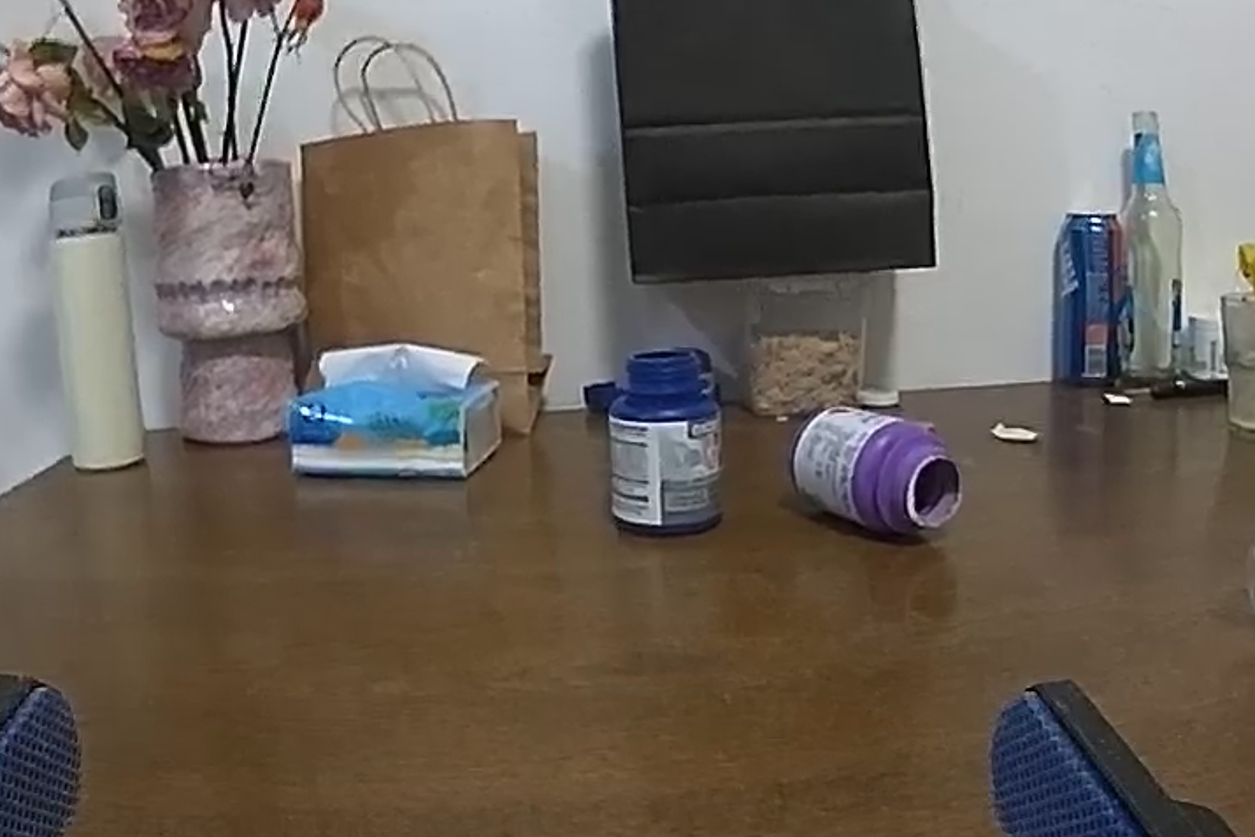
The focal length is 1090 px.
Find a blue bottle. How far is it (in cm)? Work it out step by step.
Pixel: (660, 422)
Opposite edges: (608, 442), (720, 442)
Span in the image = 720 − 608 = 112 px
Actual span ≈ 6.5 cm
Distance = focal length × actual span ÷ span in the image = 1090 × 6.5 ÷ 112 = 63.3 cm
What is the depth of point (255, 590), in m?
0.560
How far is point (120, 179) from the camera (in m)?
1.001
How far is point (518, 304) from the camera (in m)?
0.937
